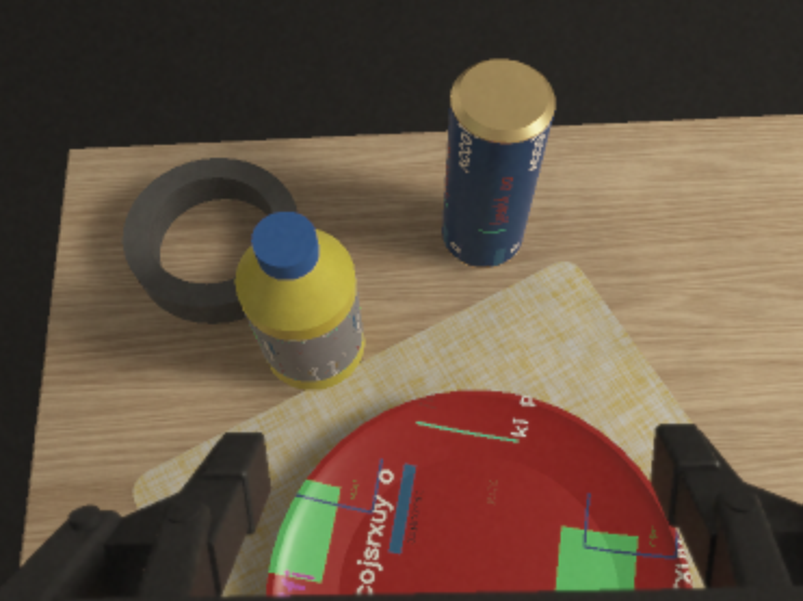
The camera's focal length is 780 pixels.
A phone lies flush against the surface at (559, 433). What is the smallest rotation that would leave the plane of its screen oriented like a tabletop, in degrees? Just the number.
23

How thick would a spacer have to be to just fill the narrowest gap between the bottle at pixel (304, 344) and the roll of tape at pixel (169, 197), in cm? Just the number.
0.9

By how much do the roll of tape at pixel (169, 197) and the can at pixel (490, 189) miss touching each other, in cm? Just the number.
8.9

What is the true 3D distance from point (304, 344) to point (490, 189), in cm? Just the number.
12.9

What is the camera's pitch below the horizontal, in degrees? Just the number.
63

